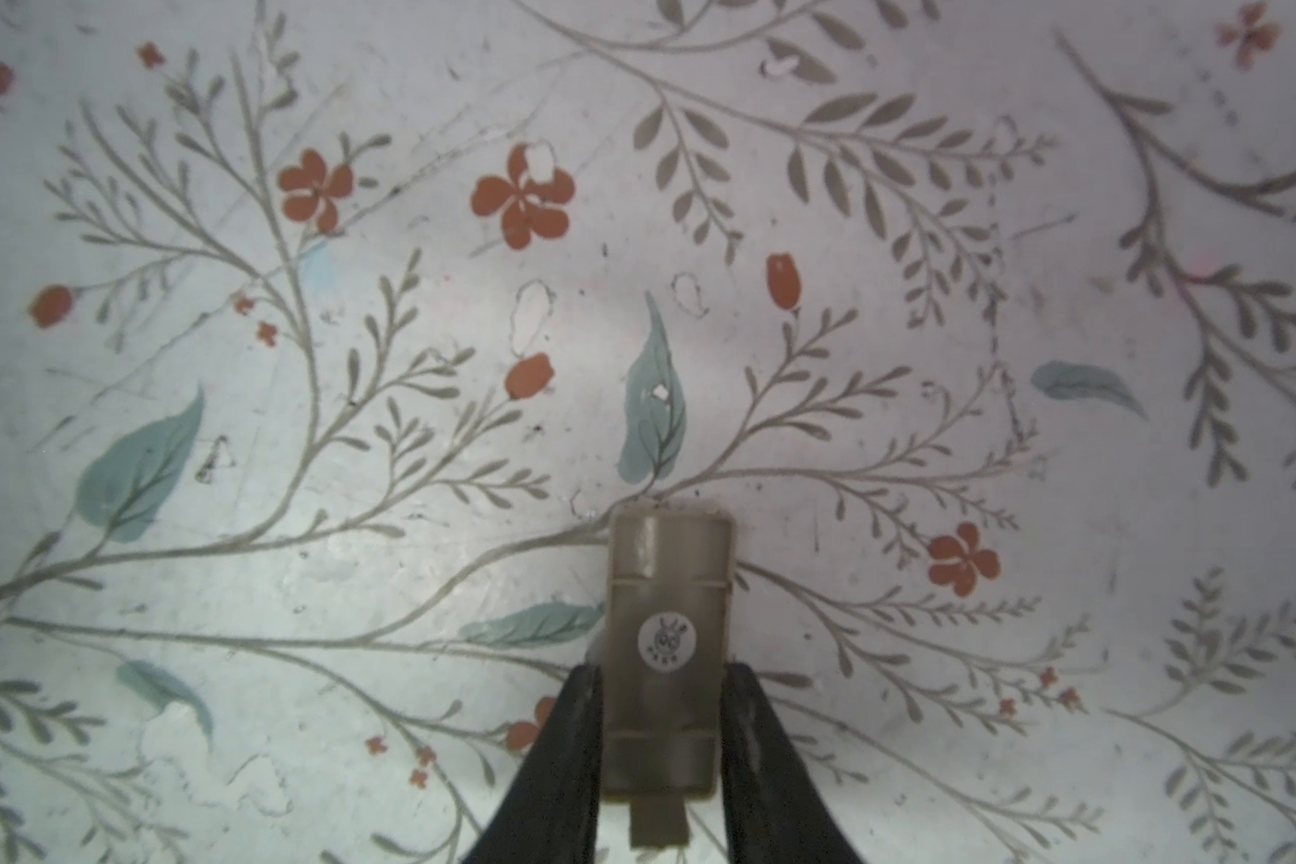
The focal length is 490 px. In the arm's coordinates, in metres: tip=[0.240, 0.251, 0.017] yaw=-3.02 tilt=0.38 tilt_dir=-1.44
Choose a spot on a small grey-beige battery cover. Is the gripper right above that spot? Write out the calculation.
Small grey-beige battery cover: pixel (668, 593)
Where the gripper would land: (656, 691)
Gap right in the image ≈ 0.002 m
Gap up in the image ≈ 0.018 m
Image right, in the arm's axes = (cos(yaw), sin(yaw)) = (cos(-3.02), sin(-3.02)) = (-0.993, -0.121)
Image up, in the arm's axes = (-sin(yaw), cos(yaw)) = (0.121, -0.993)
Move = gap right × image right + gap up × image up = 0.002 × (-0.993, -0.121) + 0.018 × (0.121, -0.993) = (0.000, -0.018) m
New position = tip + move = (0.240, 0.251) + (0.000, -0.018) = (0.240, 0.233) m
Distance to move = √(0.000² + (-0.018)²) = 0.018 m
Lined up (within 0.02 m)? 0.018 < 0.02, so yes
